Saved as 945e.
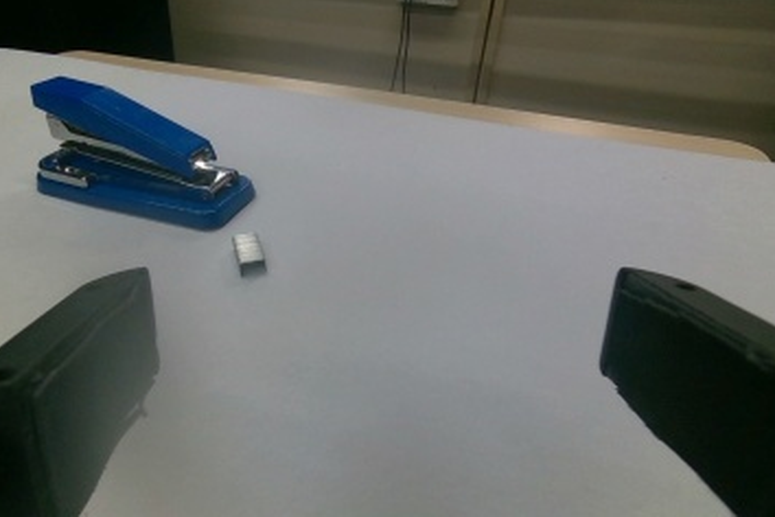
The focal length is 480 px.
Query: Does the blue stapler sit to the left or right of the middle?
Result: left
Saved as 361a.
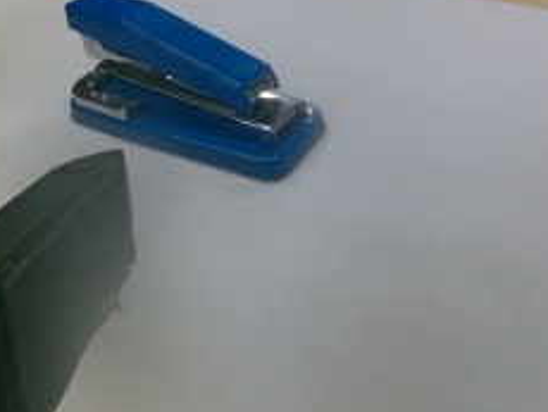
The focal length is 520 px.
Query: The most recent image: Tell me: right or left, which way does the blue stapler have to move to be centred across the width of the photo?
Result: right
